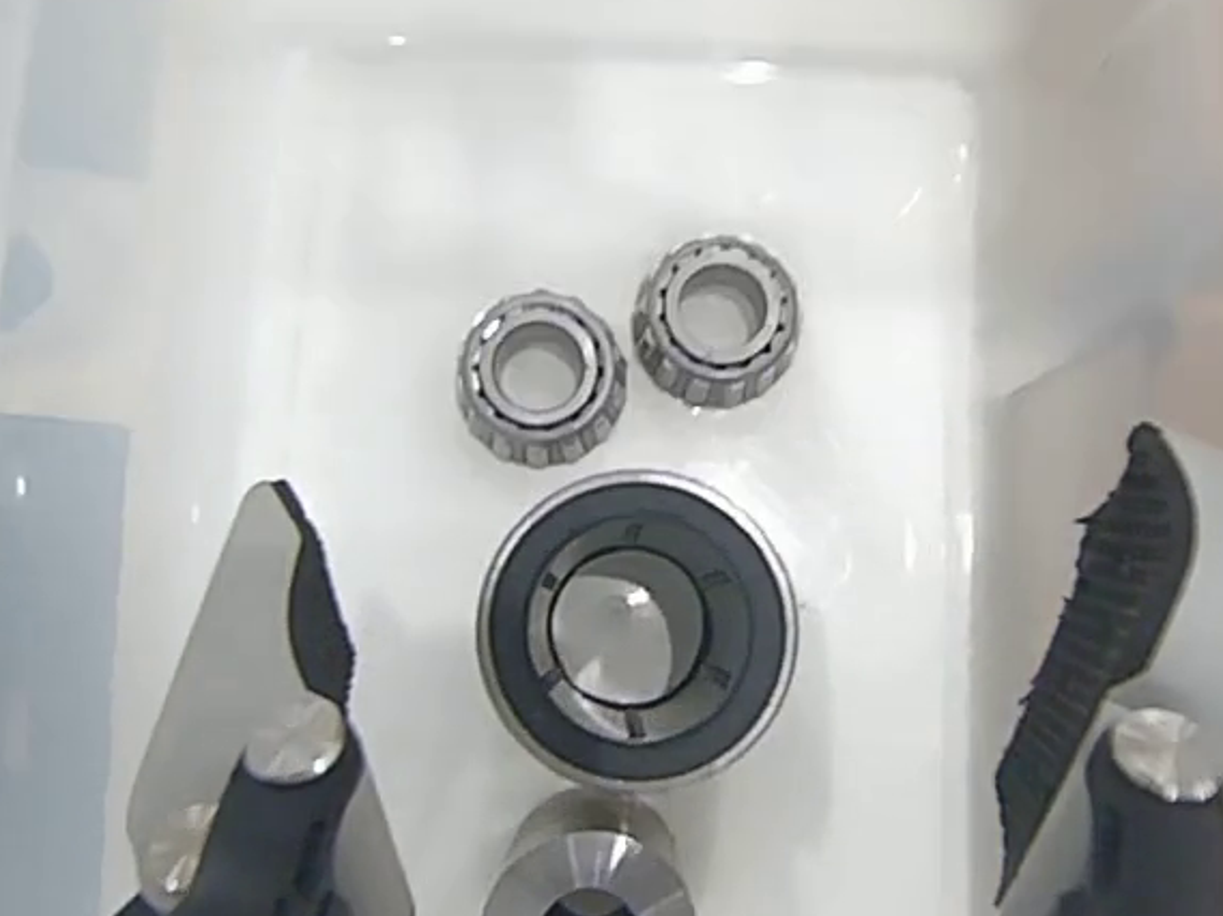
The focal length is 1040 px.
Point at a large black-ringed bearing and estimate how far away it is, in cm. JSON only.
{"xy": [725, 695], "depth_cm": 16.7}
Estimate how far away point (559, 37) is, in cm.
24.8
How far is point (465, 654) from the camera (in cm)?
23.0
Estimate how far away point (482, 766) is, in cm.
22.8
